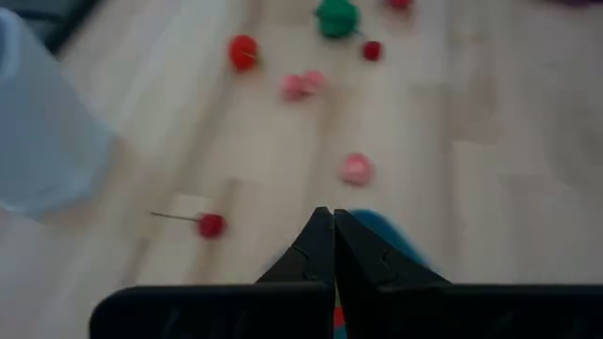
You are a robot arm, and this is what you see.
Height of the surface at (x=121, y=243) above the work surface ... 0.0 in
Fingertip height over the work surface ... 6.5 in
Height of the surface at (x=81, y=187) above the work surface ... 0.7 in
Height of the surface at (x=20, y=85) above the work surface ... 4.9 in
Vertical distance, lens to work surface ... 10.7 in
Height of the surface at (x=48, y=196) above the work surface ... 0.9 in
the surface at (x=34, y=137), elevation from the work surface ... 3.4 in
